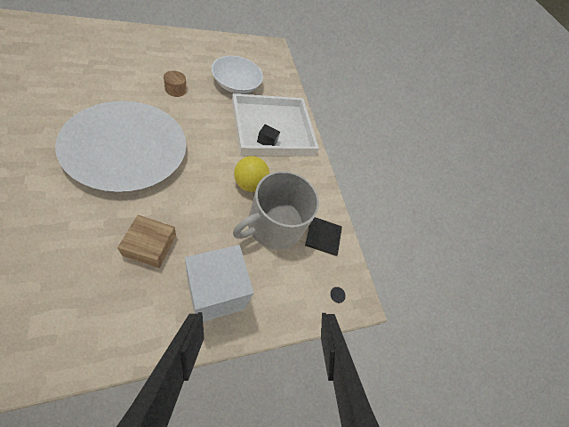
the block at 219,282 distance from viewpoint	32.5 cm
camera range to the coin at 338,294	44.0 cm
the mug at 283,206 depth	48.9 cm
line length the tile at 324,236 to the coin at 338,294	9.3 cm
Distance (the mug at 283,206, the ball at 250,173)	8.1 cm
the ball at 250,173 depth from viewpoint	44.8 cm
